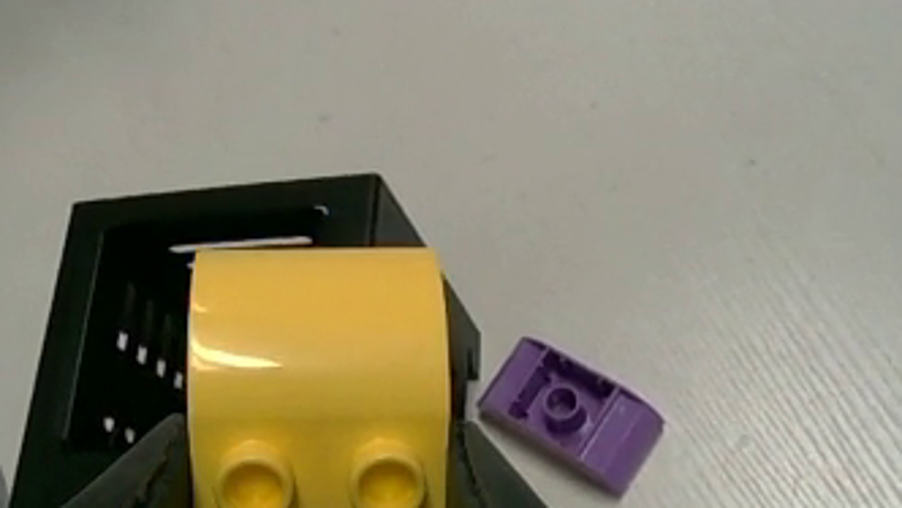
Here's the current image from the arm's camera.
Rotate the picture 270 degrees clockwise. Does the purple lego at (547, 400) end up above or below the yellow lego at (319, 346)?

above

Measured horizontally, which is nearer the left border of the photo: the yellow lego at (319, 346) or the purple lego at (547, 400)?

the yellow lego

